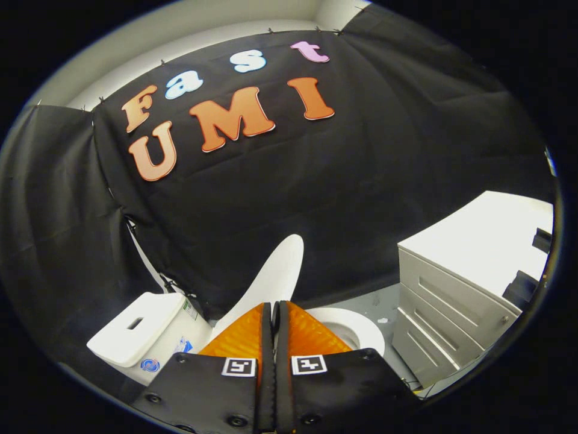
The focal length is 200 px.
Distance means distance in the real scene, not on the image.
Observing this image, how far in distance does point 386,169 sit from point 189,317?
1.152m

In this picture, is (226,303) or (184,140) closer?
(184,140)

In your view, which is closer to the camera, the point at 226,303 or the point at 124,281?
the point at 124,281

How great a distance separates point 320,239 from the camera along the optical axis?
1.008 meters

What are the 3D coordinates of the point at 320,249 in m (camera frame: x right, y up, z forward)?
(0.166, -0.198, 1.024)

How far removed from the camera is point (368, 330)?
415 millimetres

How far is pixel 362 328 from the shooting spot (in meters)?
0.432

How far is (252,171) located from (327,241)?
55.1 cm

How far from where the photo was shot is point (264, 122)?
829 mm

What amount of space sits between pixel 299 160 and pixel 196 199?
1.809 feet

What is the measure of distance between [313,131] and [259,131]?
255 mm

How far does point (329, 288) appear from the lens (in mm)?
1108

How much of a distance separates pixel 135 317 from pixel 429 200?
155.1 centimetres

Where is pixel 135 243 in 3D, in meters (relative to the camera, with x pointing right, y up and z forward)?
(-0.966, -0.184, 0.959)

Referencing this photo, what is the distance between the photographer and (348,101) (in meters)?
0.832

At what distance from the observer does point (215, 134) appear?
2.703 ft

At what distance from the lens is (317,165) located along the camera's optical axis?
2.958ft

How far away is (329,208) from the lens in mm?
968

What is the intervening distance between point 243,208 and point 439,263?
83.7cm

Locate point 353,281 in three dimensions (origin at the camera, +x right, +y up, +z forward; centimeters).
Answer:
(39.9, -44.4, 110.8)
